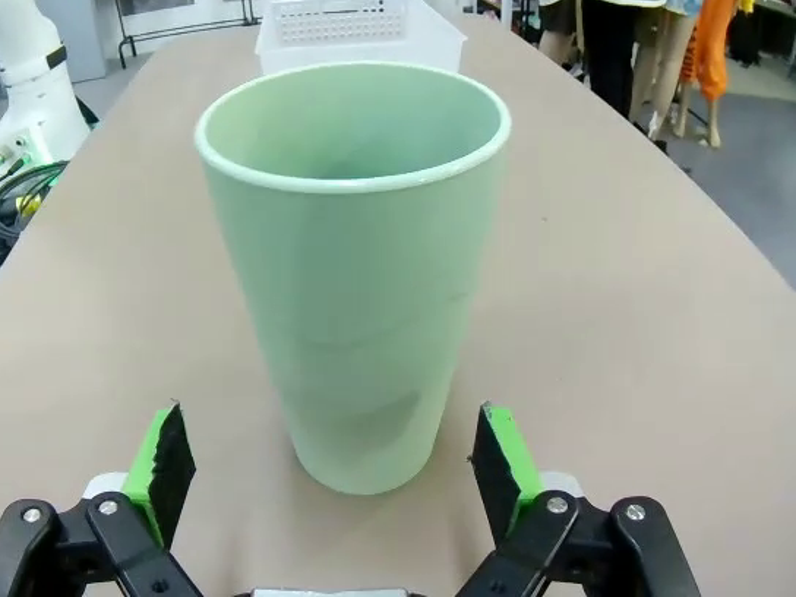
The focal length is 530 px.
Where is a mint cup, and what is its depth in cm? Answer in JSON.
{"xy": [346, 327], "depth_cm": 13.9}
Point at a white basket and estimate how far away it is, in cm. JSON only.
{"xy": [351, 25], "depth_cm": 72.1}
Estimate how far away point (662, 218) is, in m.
0.362
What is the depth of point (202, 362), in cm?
28.5
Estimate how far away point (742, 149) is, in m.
2.232
